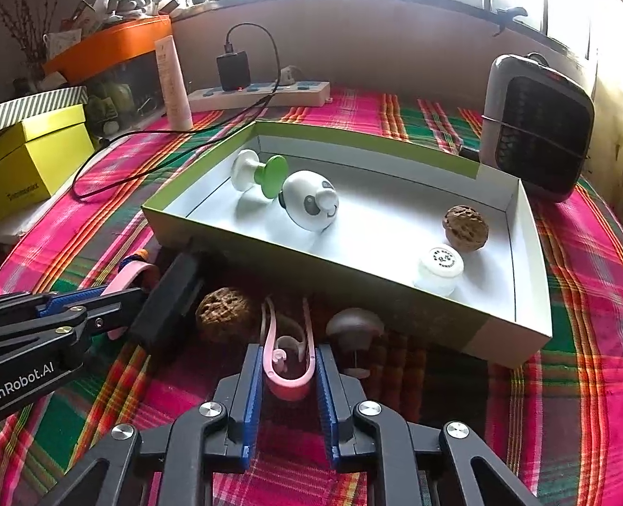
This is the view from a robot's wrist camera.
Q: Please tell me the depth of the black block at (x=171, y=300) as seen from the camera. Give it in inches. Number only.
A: 5.0
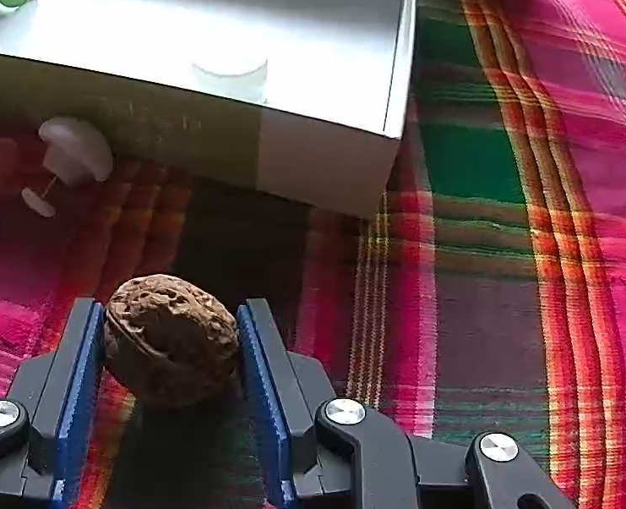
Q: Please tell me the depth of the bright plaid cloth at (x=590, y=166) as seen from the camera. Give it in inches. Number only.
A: 7.5
